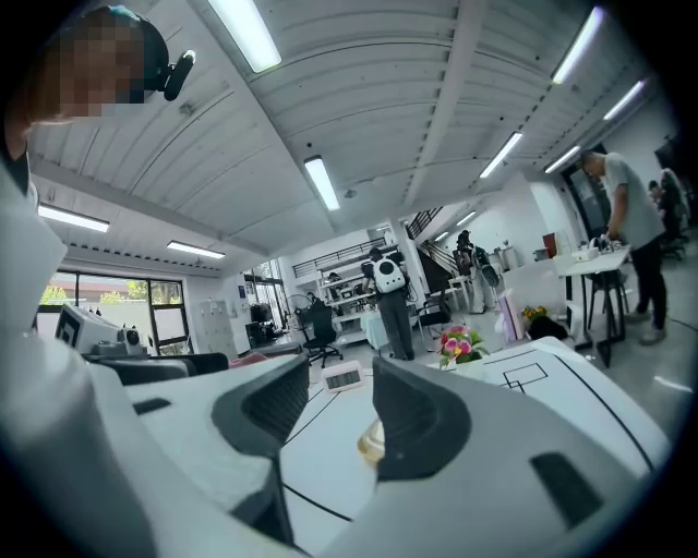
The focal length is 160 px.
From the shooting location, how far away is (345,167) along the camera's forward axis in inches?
86.58

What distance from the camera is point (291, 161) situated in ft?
5.372

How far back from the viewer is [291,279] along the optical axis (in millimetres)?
4322

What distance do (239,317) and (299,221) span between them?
3.323 metres

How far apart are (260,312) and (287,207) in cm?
305.7

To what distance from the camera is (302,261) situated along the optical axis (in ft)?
14.425

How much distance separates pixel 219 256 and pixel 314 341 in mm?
2533

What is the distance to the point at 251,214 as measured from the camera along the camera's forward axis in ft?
8.340

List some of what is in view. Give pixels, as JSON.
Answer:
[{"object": "tray", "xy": [373, 437]}]

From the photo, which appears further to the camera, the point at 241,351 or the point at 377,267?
the point at 241,351

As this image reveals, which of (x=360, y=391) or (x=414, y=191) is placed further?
(x=414, y=191)

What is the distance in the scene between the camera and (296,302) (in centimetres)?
434.0

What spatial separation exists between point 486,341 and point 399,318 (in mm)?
1152

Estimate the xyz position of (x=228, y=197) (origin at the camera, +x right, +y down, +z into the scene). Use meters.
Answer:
(-1.664, -1.168, 1.982)

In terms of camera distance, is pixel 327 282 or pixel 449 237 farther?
pixel 449 237

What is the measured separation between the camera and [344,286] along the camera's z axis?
359.9 cm

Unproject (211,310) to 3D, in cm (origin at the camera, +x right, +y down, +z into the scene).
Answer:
(-349.8, 85.8, 366.1)

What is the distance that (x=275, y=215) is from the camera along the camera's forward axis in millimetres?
2824
